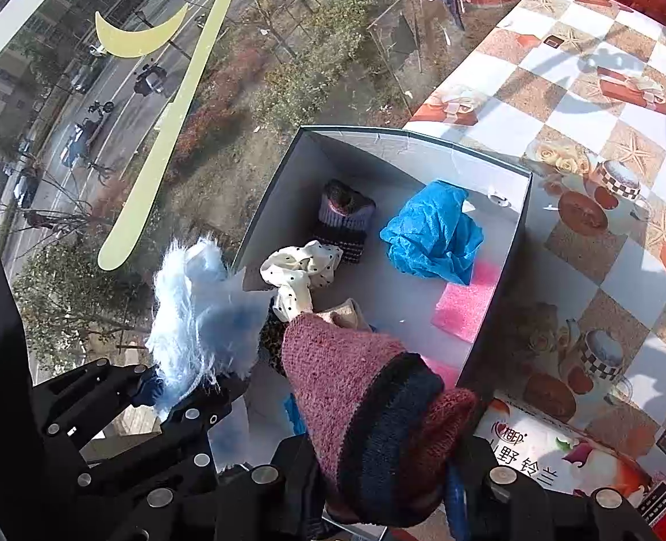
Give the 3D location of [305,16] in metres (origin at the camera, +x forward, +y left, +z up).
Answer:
(1.356, 0.174, 1.197)

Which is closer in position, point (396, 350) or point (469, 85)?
point (396, 350)

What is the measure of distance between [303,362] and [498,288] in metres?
0.165

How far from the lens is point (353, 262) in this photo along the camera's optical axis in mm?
338

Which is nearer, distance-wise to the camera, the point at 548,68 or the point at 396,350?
the point at 396,350

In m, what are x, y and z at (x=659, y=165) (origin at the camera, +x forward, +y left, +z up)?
(0.238, -0.327, 0.127)

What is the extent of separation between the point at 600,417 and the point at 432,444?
0.259 meters

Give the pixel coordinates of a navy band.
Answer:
[370,406]

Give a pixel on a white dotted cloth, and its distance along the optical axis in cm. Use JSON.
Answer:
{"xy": [298, 274], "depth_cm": 28.2}

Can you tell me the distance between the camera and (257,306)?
0.541ft

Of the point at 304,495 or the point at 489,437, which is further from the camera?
the point at 489,437

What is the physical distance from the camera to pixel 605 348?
23.5 centimetres

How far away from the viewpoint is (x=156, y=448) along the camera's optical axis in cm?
12.3

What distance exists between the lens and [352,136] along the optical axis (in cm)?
29.5

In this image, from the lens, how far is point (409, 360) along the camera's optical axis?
0.089 m

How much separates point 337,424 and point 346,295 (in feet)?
0.890

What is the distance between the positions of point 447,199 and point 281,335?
188mm

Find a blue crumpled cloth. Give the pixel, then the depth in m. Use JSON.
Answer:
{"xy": [432, 234], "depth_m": 0.264}

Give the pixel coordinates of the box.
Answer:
(519, 223)

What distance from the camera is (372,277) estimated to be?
34.5 centimetres

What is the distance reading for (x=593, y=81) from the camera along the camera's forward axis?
28.7 cm
